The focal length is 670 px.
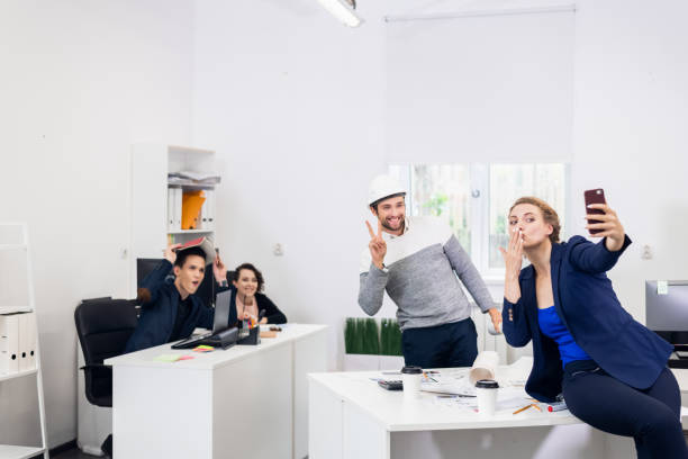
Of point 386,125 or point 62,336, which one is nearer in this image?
point 62,336

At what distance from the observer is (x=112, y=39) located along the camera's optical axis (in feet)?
15.0

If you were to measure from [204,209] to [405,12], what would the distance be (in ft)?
7.07

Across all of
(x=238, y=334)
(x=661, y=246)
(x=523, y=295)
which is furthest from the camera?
(x=661, y=246)

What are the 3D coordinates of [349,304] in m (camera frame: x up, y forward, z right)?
(-0.59, 5.30, 0.04)

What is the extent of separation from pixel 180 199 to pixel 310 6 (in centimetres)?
193

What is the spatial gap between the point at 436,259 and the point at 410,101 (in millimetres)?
2253

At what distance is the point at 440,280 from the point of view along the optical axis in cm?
315

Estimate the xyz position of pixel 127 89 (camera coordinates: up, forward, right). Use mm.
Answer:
(978, 4707, -1512)

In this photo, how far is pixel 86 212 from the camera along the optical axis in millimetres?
4285

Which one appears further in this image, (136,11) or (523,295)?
(136,11)

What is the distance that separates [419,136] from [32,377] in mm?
3094

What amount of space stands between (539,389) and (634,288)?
276 centimetres

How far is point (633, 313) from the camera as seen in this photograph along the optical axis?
4.80 meters

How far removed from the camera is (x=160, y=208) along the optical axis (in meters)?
4.59

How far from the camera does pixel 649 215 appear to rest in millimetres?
4773

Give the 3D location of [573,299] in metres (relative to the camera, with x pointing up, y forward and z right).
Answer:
(-0.23, 2.23, 0.76)

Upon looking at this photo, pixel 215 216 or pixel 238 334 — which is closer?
pixel 238 334

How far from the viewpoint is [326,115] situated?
536 cm

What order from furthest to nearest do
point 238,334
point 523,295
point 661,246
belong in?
point 661,246 → point 238,334 → point 523,295

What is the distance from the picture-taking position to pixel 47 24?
4.00 m

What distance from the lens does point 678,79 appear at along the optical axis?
187 inches

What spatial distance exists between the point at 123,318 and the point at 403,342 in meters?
1.69
